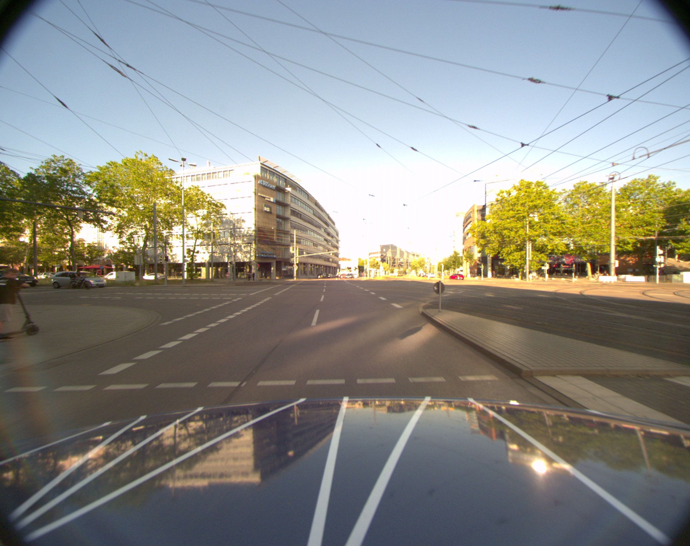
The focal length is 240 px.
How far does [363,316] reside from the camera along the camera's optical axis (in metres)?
8.87

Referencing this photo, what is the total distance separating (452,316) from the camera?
802cm

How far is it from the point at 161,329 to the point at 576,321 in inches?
515

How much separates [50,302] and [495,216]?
6197 cm

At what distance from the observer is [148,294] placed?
58.6 ft

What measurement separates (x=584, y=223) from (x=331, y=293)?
58.0m

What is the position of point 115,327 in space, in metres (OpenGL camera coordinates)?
(-7.48, -1.66, -7.85)

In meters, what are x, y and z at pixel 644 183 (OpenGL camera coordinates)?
(55.50, 17.19, -45.14)

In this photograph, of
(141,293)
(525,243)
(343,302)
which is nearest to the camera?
(343,302)

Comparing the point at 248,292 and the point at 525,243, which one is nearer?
the point at 248,292

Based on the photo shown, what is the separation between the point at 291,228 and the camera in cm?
5878

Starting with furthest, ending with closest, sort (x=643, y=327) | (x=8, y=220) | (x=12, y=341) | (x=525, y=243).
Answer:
(x=525, y=243) → (x=8, y=220) → (x=643, y=327) → (x=12, y=341)

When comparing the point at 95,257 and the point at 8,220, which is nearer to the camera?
the point at 8,220

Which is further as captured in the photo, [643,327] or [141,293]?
[141,293]

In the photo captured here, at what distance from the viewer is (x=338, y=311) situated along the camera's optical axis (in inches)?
404

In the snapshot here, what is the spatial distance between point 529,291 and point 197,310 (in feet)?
75.0

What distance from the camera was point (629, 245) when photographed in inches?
1695

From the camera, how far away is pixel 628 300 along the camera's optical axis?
43.1 feet

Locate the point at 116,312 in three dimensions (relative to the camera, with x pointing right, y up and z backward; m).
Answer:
(-10.34, -1.63, -10.90)

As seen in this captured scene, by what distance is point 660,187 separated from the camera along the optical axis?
46362mm

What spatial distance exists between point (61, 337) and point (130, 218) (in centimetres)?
3806

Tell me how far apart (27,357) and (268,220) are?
164 feet

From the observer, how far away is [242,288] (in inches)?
918
